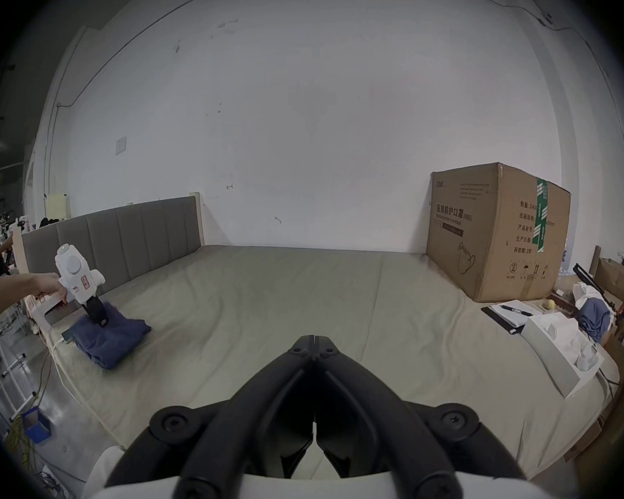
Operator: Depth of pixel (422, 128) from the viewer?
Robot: 940 millimeters
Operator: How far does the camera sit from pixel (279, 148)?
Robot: 1110 millimeters
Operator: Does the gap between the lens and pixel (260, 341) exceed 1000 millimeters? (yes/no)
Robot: No
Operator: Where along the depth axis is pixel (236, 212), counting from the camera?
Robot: 1256 millimeters
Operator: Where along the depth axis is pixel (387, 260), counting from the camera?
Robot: 983 millimeters
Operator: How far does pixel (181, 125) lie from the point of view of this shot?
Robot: 1134 millimeters
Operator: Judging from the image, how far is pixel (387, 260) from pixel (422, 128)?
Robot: 813 millimeters
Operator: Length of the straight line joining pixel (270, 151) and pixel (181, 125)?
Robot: 809 millimeters
